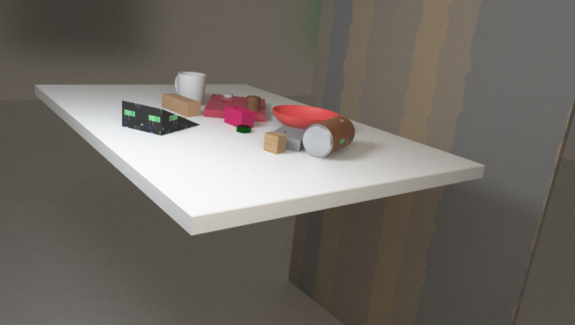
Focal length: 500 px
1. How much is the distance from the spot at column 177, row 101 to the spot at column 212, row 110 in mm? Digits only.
87
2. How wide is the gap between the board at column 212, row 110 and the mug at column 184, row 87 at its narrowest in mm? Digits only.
14
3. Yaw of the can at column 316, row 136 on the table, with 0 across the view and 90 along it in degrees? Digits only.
61
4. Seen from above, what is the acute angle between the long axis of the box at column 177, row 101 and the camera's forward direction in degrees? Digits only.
46
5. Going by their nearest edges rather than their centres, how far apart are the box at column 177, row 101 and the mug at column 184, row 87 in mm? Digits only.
20
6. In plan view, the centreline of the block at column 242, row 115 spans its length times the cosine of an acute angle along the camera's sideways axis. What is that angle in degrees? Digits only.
49
